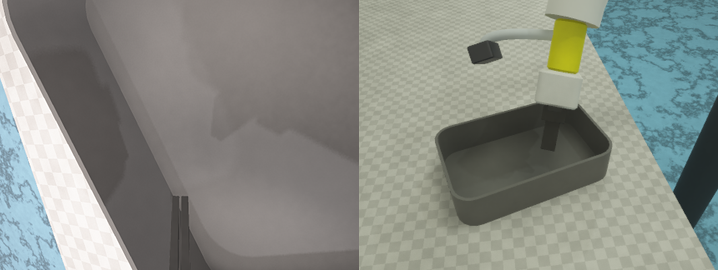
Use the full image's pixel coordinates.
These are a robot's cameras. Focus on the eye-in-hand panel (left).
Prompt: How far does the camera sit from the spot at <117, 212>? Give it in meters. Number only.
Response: 0.166

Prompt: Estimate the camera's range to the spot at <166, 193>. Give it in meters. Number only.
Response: 0.202

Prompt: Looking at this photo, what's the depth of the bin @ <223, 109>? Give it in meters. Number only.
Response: 0.165

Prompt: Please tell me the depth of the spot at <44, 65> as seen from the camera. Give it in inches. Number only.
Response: 6.2

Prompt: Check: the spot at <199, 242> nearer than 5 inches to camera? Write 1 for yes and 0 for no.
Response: 0

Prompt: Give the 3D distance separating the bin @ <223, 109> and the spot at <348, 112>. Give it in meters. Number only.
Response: 0.061

